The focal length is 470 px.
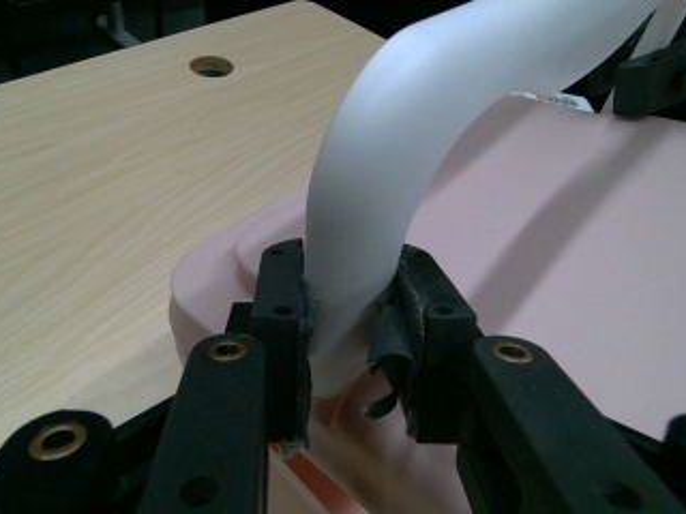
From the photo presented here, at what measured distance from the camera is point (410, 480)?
3.52 inches

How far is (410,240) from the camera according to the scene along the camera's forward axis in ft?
0.54

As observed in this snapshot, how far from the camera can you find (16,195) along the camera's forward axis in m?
0.34

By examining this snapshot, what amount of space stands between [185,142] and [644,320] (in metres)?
0.39

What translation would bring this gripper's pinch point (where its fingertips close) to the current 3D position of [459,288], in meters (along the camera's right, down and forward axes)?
(0.034, 0.002, 0.027)

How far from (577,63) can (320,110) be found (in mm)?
431

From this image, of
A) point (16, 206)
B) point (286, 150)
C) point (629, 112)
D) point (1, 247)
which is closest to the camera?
point (629, 112)

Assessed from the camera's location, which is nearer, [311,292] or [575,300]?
[311,292]

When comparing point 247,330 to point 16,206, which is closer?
point 247,330

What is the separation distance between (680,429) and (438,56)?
64 mm

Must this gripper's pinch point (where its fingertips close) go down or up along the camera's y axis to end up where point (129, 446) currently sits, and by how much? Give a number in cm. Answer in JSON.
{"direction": "down", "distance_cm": 1.9}

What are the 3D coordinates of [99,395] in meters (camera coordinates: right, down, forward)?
(-0.143, 0.081, 0.261)

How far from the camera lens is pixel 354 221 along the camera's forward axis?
8.4cm

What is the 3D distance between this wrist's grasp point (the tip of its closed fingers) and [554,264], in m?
0.07

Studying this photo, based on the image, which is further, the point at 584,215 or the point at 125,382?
the point at 125,382

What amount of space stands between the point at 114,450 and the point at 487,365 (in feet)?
0.17

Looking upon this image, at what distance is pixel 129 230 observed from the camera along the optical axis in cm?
34.5

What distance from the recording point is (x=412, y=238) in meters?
0.16

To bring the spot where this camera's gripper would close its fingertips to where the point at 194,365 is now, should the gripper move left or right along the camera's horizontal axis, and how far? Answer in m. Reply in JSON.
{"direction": "left", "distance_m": 0.022}

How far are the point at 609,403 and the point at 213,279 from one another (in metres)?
0.12

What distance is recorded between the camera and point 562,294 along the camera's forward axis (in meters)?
0.14

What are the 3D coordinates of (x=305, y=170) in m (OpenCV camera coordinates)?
(-0.036, -0.081, 0.433)

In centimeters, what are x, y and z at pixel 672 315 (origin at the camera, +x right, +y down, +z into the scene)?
(8.6, 1.5, 12.9)

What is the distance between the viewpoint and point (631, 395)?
104 millimetres

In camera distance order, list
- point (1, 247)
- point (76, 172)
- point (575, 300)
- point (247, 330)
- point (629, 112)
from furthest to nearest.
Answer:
point (76, 172) > point (1, 247) > point (629, 112) > point (575, 300) > point (247, 330)

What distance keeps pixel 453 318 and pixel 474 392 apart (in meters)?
0.01

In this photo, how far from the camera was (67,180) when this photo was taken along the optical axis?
1.198ft
